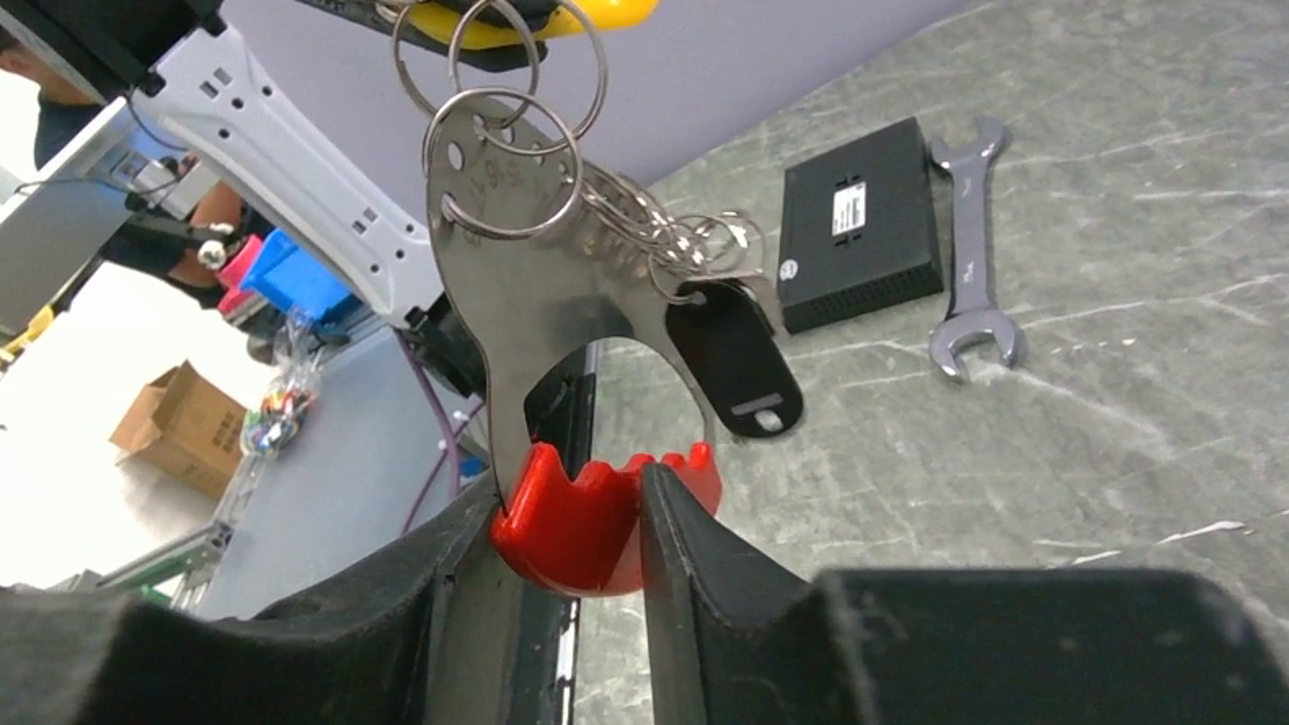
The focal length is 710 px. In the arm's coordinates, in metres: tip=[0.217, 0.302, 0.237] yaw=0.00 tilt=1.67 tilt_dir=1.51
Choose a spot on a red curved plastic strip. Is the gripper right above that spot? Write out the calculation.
Red curved plastic strip: pixel (591, 528)
Going straight down, the gripper lands: below the image
Error right in the image ~ 0.006 m
Error up in the image ~ -0.018 m, ignoring height (the point only appears above the landing spot because of the viewpoint)
Image right, in the arm's axes = (cos(yaw), sin(yaw)) = (cos(0.00), sin(0.00)) = (1.000, 0.000)
Image up, in the arm's axes = (-sin(yaw), cos(yaw)) = (0.000, 1.000)
Move = error right * image right + error up * image up = 0.006 * (1.000, 0.000) + (-0.018) * (0.000, 1.000) = (0.006, -0.018) m
Target = tip + move = (0.217, 0.302) + (0.006, -0.018) = (0.223, 0.284) m
Distance to move = sqrt(0.006**2 + (-0.018)**2) = 0.019 m
Lined up (within 0.02 m)? 0.019 < 0.02, so yes
